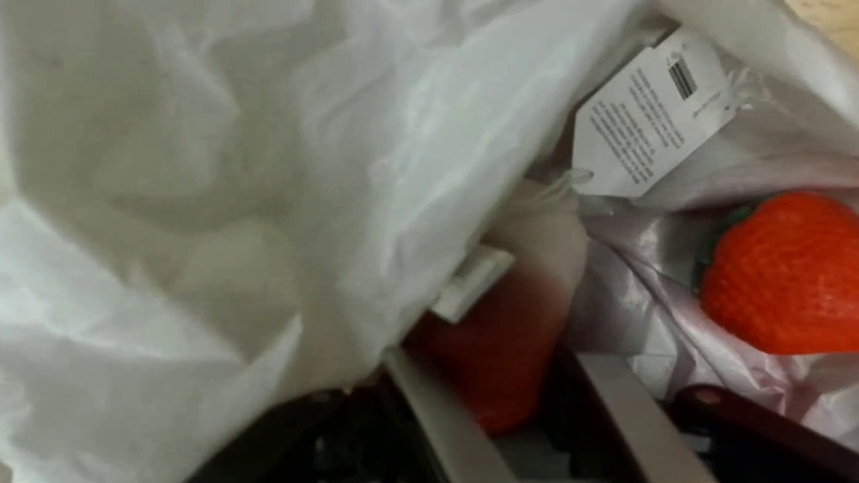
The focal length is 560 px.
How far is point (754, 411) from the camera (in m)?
0.12
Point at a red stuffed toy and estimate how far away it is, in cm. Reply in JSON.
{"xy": [511, 329], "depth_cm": 13.0}
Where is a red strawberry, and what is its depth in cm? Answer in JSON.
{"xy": [790, 270], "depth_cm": 13.7}
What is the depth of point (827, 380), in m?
0.16
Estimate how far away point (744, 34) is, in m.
0.14
